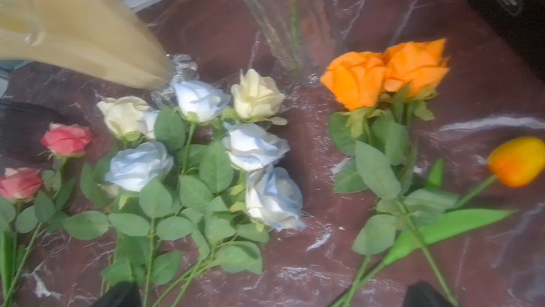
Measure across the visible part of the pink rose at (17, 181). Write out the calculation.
True size: about 5.1 cm
Edges: (17, 169), (19, 199)
Apparent size = sqrt((19 - 17)^2 + (199 - 169)^2) = 30 px
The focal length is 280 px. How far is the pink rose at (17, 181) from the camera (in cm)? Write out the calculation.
Distance from the camera = focal length * true size / apparent size = 280 * 5.1 / 30 = 47.6 cm
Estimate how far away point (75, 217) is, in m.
0.351
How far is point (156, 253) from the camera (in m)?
0.400
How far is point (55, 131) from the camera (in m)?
0.479
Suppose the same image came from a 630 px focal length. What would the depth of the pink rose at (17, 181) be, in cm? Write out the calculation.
Distance from the camera = focal length * true size / apparent size = 630 * 5.1 / 30 = 107.1 cm
